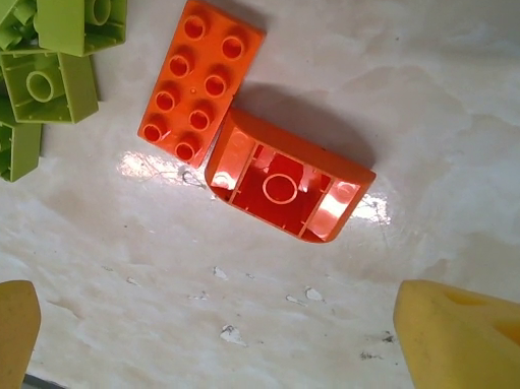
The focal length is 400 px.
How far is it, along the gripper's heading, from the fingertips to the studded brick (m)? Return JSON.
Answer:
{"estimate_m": 0.085}
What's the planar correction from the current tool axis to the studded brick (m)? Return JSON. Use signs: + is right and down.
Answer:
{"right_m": -0.006, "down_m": -0.029}
